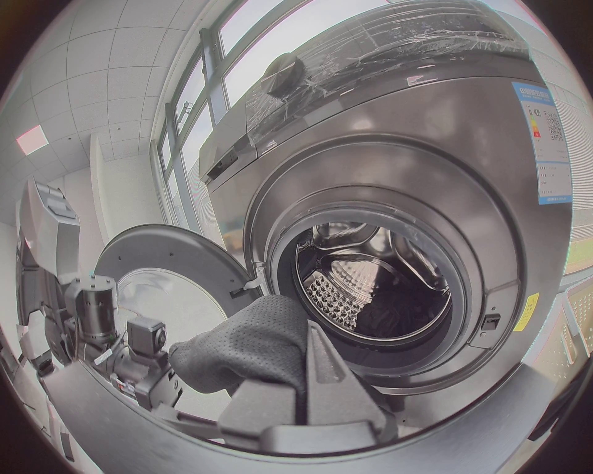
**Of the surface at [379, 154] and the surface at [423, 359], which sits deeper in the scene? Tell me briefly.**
The more distant is the surface at [423, 359].

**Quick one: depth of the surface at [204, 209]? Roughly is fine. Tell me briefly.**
Somewhere near 1.97 metres.

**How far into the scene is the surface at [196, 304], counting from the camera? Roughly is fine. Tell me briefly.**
Maybe 0.27 metres.

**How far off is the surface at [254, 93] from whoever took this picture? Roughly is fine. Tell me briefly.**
0.18 metres from the camera.

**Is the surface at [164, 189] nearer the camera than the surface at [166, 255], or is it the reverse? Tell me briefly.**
The surface at [166, 255] is closer to the camera.

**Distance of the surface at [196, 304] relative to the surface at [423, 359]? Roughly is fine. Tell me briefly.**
Around 0.41 metres.

